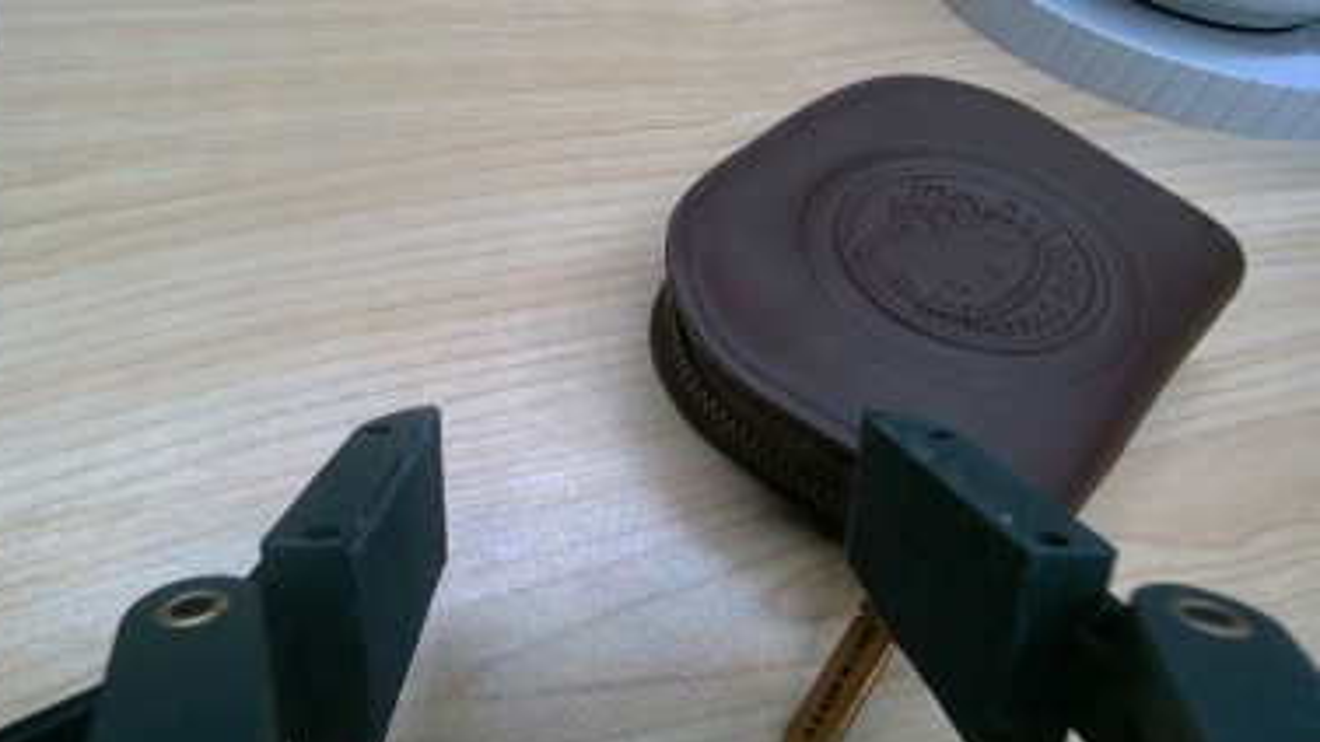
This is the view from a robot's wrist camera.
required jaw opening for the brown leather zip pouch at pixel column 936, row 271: 86 mm.
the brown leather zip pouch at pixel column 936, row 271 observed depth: 137 mm.
